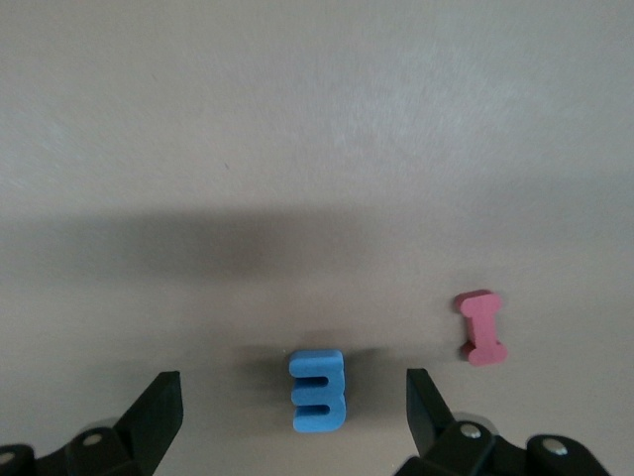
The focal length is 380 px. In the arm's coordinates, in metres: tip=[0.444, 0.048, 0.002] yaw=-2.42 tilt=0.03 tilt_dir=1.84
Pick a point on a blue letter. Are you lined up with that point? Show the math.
Blue letter: pixel (319, 390)
Spot straight below the gripper: (294, 377)
Gap right in the picture ≈ 0.010 m
Gap up in the picture ≈ -0.006 m
Picture right, in the arm's axes = (cos(yaw), sin(yaw)) = (cos(-2.42), sin(-2.42)) = (-0.751, -0.661)
Picture up, in the arm's axes = (-sin(yaw), cos(yaw)) = (0.661, -0.751)
Move = gap right * picture right + gap up * picture up = 0.010 * (-0.751, -0.661) + (-0.006) * (0.661, -0.751) = (-0.011, -0.002) m
Goal = tip + move = (0.444, 0.048) + (-0.011, -0.002) = (0.433, 0.046) m
Length of the move = sqrt((-0.011)^2 + (-0.002)^2) = 0.011 m
Lined up (within 0.02 m)? 0.011 < 0.02, so yes
